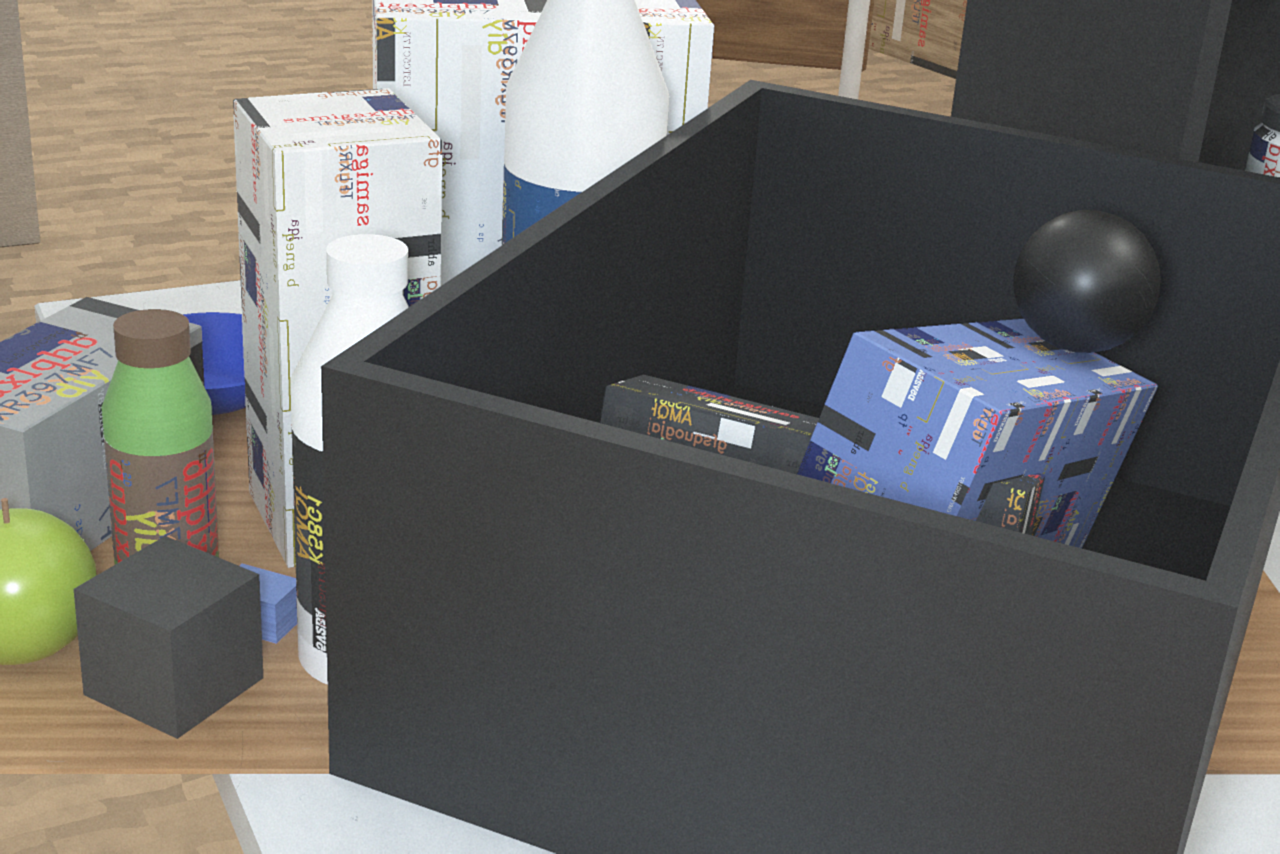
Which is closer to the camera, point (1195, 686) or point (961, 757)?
point (1195, 686)

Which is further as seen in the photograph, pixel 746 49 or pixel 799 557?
pixel 746 49

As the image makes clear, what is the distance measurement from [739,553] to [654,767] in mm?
94

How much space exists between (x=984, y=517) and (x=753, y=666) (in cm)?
15.7

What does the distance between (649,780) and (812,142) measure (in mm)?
412

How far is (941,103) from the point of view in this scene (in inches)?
176.25

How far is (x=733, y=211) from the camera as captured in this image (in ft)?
3.070

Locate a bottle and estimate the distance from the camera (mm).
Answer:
(158, 438), 749 mm

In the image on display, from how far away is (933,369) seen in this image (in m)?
0.697

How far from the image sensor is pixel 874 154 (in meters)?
0.920

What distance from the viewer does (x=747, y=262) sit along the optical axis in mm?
974

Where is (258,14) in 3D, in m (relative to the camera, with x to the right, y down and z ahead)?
(-1.001, -1.082, 4.818)

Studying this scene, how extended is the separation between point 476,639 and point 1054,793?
201 mm

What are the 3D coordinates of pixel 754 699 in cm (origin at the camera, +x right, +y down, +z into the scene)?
(3.7, 8.8, 59.4)

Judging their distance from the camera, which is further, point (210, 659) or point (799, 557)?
point (210, 659)

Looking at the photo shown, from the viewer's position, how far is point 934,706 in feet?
1.859

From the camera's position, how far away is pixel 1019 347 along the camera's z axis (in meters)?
0.777

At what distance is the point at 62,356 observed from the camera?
82.0cm
